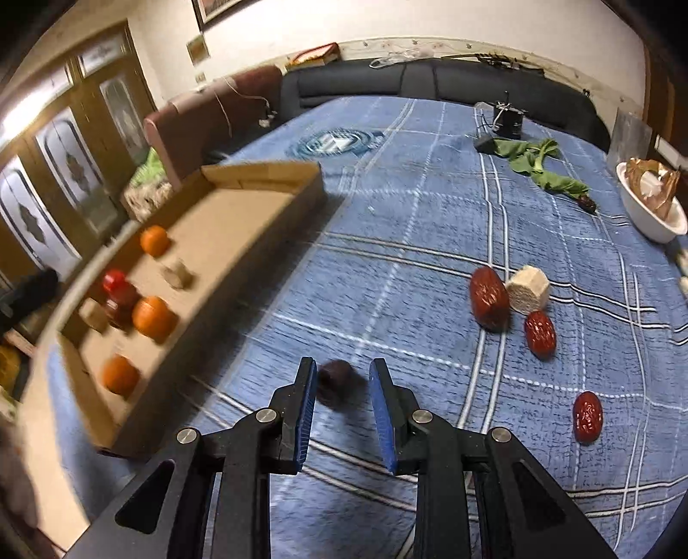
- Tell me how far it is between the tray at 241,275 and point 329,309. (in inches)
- roughly 2.7 inches
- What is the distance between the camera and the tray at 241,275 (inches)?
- Somewhere near 7.2 inches.
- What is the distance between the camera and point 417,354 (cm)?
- Somewhere near 15.1 centimetres.
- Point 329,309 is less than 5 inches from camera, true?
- No
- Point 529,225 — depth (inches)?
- Approximately 7.6 inches.
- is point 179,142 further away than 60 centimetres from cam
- Yes
